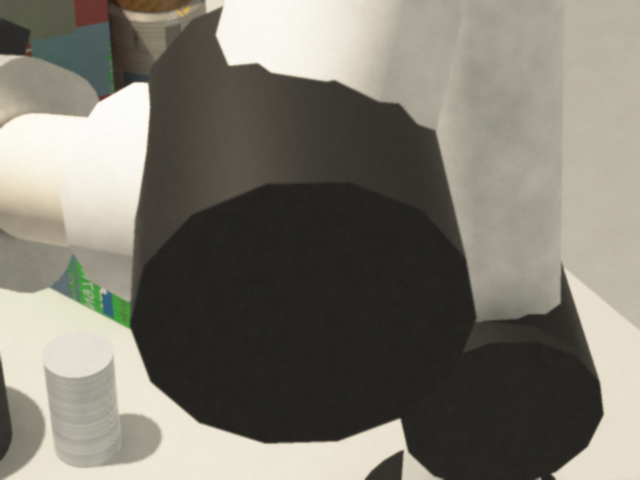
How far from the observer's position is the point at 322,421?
17.84 inches

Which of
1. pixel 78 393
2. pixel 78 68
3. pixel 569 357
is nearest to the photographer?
pixel 569 357

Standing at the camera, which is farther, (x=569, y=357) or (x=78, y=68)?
(x=78, y=68)

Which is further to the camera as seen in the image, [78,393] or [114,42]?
[114,42]

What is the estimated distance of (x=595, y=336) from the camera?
1027 millimetres

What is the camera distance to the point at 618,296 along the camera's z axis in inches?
91.51

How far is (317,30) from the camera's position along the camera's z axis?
445 mm

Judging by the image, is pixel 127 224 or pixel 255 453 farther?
pixel 255 453

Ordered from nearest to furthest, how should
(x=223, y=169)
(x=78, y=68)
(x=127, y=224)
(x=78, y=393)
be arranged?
1. (x=223, y=169)
2. (x=127, y=224)
3. (x=78, y=393)
4. (x=78, y=68)

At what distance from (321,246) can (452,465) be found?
1.166 ft

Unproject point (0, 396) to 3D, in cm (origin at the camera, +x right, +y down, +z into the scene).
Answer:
(-19.5, 9.6, 90.5)

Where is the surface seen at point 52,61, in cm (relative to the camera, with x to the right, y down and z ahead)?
(-19.6, -13.1, 108.5)

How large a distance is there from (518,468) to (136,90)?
13.37 inches

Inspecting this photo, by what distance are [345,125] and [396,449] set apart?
1.778 ft

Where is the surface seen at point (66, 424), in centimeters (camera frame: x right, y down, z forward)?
(-15.4, 11.2, 89.9)

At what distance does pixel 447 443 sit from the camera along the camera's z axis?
2.405ft

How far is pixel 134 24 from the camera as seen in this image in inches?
44.83

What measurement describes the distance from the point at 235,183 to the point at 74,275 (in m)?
0.65

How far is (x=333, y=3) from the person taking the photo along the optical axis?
0.45 metres

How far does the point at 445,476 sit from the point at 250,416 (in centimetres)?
31.6

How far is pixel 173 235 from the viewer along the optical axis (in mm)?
406

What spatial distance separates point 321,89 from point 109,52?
2.259 ft

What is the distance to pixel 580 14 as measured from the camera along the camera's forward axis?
3.05 meters
